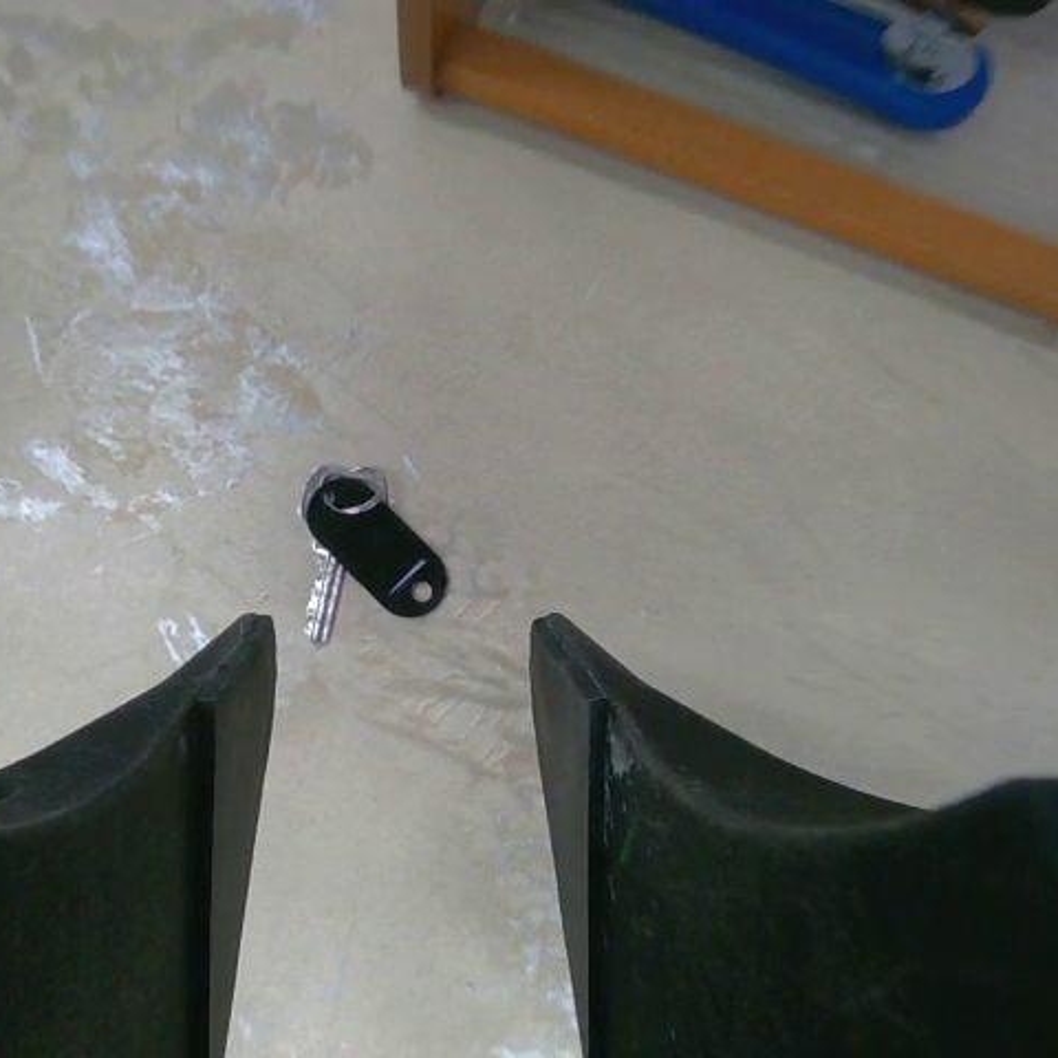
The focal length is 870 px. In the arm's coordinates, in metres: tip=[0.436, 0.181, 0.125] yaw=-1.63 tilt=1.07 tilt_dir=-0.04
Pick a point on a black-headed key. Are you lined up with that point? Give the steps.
Black-headed key: pixel (378, 563)
Where the gripper would land if it went straight down: (413, 658)
Offset right in the picture ≈ -0.011 m
Offset up in the picture ≈ 0.027 m
Picture right, in the arm's axes = (cos(yaw), sin(yaw)) = (cos(-1.63), sin(-1.63)) = (-0.059, -0.998)
Picture up, in the arm's axes = (-sin(yaw), cos(yaw)) = (0.998, -0.059)
Move = offset right × picture right + offset up × picture up = -0.011 × (-0.059, -0.998) + 0.027 × (0.998, -0.059) = (0.028, 0.009) m
Goal = tip + move = (0.436, 0.181) + (0.028, 0.009) = (0.464, 0.190) m
Length of the move = √(0.028² + 0.009²) = 0.029 m
Lined up (within 0.02 m)? 0.029 ≥ 0.02, so no
